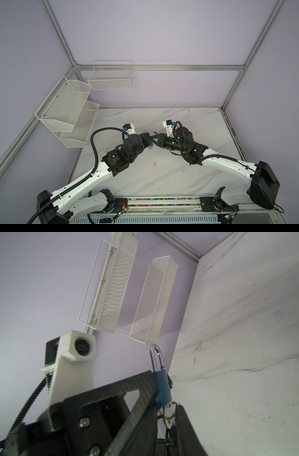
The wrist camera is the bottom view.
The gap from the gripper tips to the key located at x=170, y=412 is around 0.5 cm.
